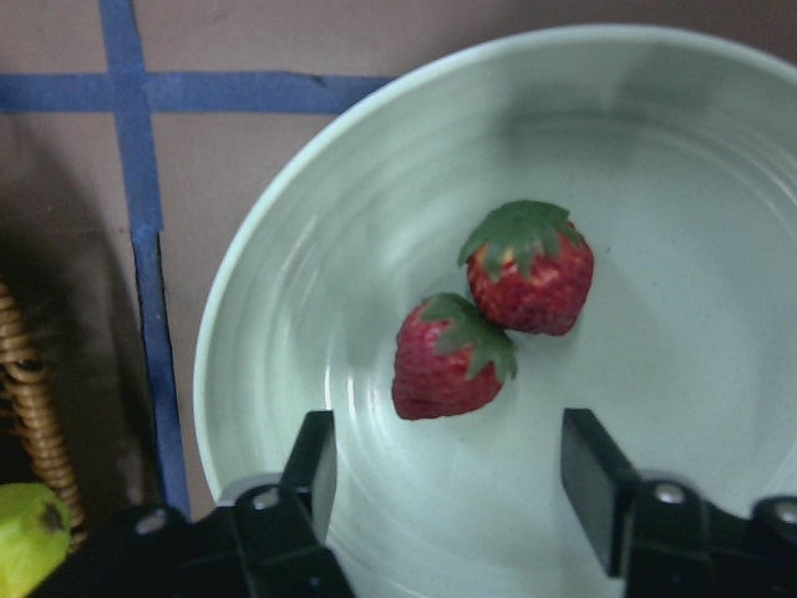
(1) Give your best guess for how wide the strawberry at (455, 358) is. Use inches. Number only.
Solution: 1.2
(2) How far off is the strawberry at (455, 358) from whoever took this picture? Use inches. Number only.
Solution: 5.6
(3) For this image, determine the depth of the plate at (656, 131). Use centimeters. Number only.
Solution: 13.8
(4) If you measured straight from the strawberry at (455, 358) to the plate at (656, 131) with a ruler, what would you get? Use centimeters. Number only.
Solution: 7.2
